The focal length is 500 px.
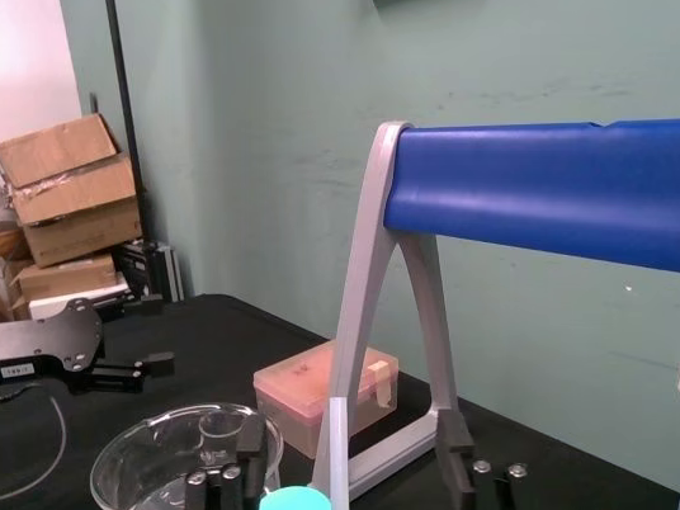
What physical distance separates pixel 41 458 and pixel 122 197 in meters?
1.409

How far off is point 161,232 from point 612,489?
67.70 inches

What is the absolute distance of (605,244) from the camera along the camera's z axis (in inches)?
9.67

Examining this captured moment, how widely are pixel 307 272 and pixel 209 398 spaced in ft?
2.117

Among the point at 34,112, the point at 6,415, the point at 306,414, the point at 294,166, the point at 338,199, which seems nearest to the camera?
the point at 306,414

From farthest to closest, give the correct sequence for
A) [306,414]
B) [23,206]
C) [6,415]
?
[23,206], [6,415], [306,414]

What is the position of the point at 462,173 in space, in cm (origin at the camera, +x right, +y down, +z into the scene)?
(7.4, -5.0, 30.6)

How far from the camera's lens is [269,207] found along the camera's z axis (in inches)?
48.25

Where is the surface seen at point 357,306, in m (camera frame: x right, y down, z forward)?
(0.012, 0.036, 0.350)

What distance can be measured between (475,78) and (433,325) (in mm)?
456

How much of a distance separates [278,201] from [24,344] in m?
0.851

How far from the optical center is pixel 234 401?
521mm

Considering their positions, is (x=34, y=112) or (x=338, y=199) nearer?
(x=338, y=199)

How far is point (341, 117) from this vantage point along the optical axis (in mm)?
956

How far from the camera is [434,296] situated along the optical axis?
401 millimetres

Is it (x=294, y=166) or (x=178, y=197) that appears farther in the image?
(x=178, y=197)

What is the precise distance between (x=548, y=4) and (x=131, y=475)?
674 mm

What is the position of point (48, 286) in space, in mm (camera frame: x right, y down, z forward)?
(-961, 103, 1605)

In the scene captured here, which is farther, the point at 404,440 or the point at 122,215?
the point at 122,215

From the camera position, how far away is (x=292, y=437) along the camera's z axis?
438 mm

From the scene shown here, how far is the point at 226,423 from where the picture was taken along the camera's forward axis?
0.295m

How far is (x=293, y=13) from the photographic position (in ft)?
3.268

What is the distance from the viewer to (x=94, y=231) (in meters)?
1.716
